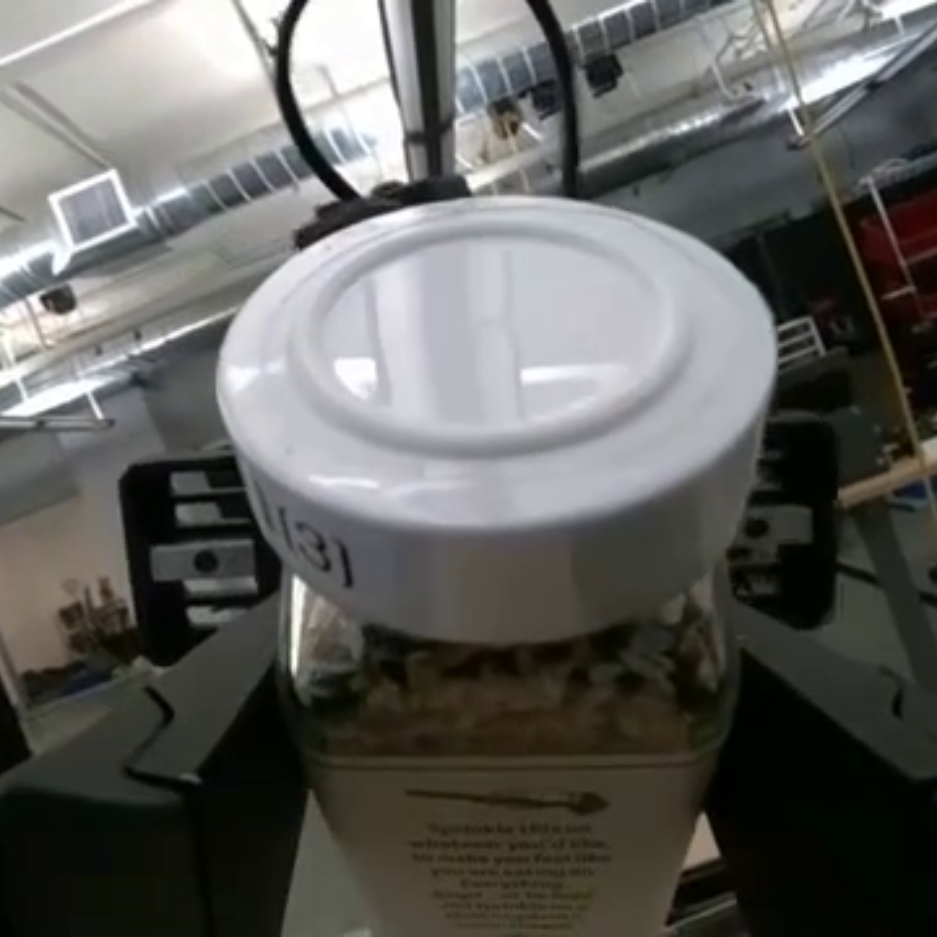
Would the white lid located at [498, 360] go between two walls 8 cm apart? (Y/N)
Y
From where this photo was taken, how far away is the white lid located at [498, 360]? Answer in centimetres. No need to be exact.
7
